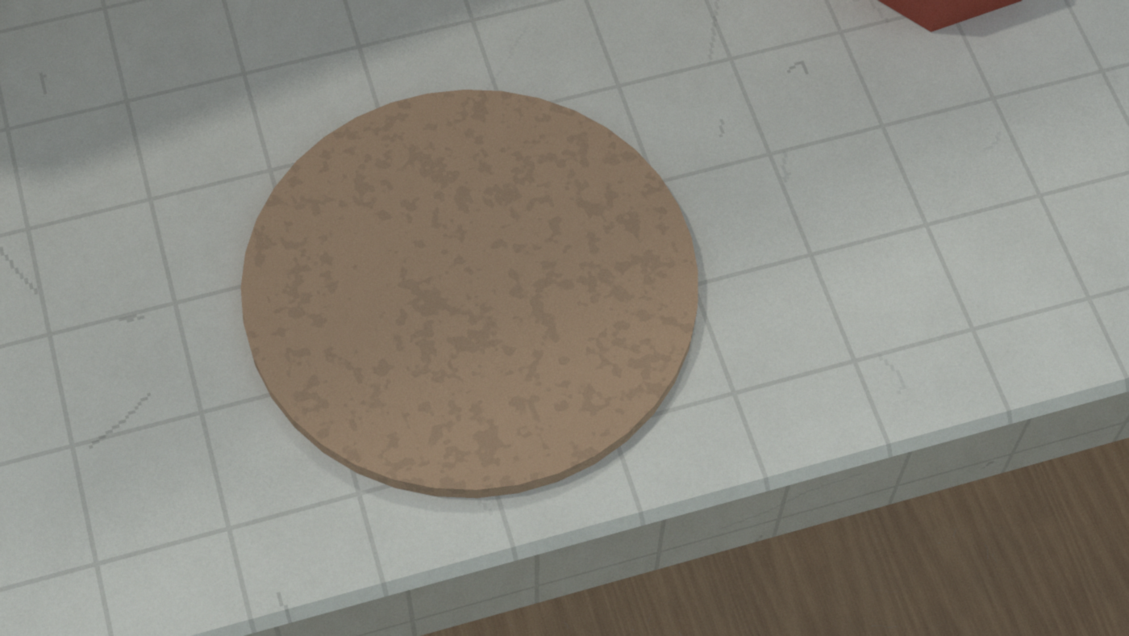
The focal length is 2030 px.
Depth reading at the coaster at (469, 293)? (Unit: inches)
15.7
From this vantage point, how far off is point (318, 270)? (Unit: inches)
15.7
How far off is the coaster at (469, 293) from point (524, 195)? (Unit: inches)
1.0
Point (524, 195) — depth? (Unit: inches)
16.1
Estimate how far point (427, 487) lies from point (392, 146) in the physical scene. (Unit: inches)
3.0
